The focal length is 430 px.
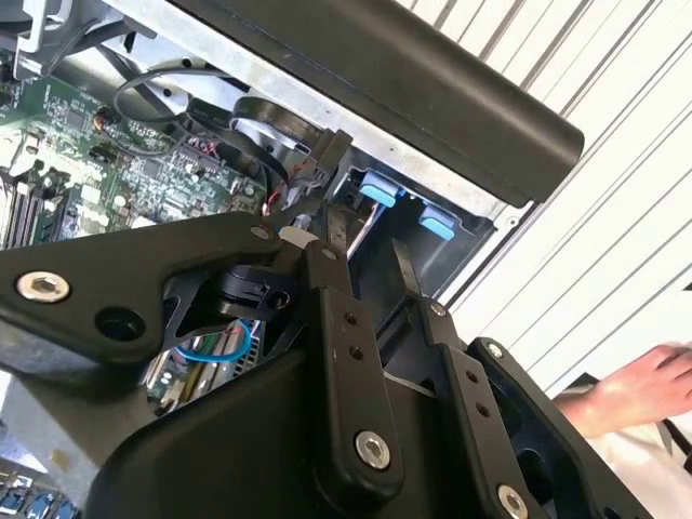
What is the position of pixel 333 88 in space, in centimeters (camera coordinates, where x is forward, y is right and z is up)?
(15.5, -0.4, 6.1)

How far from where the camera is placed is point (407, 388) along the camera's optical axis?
9.3cm

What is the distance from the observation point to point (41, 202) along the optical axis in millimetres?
318

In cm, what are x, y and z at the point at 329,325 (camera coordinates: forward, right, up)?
(8.7, -0.3, -1.4)

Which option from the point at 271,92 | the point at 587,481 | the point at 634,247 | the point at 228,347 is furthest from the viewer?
the point at 634,247

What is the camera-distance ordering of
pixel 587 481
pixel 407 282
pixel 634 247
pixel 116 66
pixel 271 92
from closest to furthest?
pixel 587 481 < pixel 407 282 < pixel 271 92 < pixel 116 66 < pixel 634 247

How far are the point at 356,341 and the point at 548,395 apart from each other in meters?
0.46

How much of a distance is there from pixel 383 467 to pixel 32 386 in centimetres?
5.3

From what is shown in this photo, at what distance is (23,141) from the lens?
1.032ft

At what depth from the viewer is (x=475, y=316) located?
1.345ft

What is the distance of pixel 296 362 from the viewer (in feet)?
0.28

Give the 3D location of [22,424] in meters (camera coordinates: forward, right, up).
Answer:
(0.064, -0.049, -0.025)

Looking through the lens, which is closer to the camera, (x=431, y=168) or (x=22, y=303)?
(x=22, y=303)

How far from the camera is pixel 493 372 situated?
111mm

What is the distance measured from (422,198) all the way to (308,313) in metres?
0.11

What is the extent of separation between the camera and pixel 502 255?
376 millimetres

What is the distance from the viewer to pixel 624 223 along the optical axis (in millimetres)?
356

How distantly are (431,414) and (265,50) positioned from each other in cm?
12.9

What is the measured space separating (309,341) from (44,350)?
46mm

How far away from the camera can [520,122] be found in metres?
0.16

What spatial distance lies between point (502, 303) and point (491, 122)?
0.27 metres

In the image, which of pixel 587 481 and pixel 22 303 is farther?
pixel 587 481

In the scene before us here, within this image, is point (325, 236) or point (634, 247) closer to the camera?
point (325, 236)
